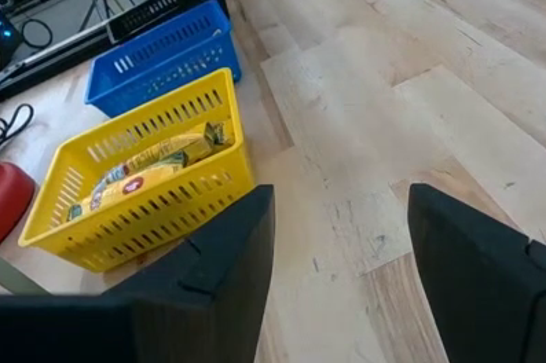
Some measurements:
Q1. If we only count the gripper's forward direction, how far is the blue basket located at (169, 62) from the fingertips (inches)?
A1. Something like 12.2 inches.

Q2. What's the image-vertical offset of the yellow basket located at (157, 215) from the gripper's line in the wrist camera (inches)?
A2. It's 3.9 inches down.

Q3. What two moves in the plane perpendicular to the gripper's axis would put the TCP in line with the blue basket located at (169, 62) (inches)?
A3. To center the blue basket located at (169, 62) on the tool axis, the gripper moves 5.3 inches left and 1.3 inches down.

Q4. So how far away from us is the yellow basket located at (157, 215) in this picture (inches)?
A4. I'd estimate 11.2 inches.

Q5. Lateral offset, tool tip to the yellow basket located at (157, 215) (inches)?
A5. 4.1 inches left, approximately.

